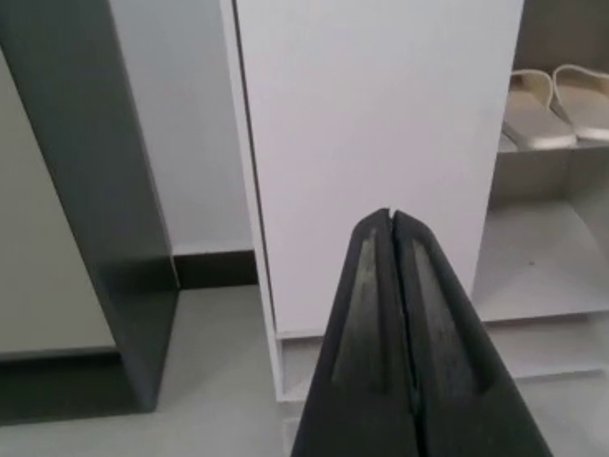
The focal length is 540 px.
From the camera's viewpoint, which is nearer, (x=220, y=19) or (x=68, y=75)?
(x=68, y=75)

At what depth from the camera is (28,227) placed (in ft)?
1.83

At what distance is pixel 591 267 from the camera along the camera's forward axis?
0.71 meters

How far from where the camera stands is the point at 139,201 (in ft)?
2.55

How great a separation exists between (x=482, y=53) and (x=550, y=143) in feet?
0.51

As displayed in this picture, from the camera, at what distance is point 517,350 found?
740 millimetres

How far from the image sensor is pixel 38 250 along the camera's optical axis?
575mm

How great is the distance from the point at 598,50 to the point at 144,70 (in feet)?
2.06

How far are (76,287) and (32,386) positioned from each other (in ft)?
0.79

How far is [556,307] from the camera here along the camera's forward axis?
2.192 feet

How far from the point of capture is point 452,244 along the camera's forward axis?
597mm

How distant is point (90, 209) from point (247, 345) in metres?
0.34

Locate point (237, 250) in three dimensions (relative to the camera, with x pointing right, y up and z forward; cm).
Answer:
(-11.1, -3.9, 91.7)

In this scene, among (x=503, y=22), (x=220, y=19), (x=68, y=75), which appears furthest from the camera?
(x=220, y=19)

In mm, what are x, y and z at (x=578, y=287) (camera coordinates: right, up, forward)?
(367, -79, 687)

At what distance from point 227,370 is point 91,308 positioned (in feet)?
0.80

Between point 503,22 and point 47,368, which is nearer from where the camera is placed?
point 503,22

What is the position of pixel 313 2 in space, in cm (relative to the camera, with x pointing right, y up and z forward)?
(0.8, 18.5, 44.9)

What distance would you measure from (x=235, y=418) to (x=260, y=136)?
0.41 m

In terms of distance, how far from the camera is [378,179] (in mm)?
548

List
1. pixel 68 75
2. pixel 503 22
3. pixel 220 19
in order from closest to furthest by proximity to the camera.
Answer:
pixel 503 22, pixel 68 75, pixel 220 19

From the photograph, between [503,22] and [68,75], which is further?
[68,75]

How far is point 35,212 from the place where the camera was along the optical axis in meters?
0.55
